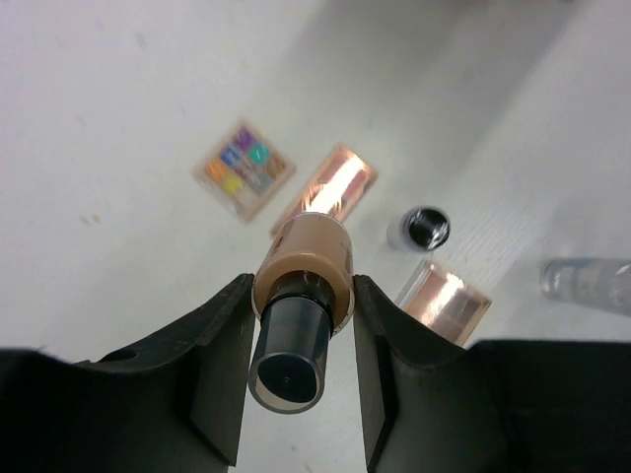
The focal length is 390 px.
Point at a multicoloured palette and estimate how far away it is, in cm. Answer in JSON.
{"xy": [244, 168], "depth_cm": 36.2}
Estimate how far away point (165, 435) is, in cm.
6.0
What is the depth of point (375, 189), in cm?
35.8
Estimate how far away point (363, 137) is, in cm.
36.1
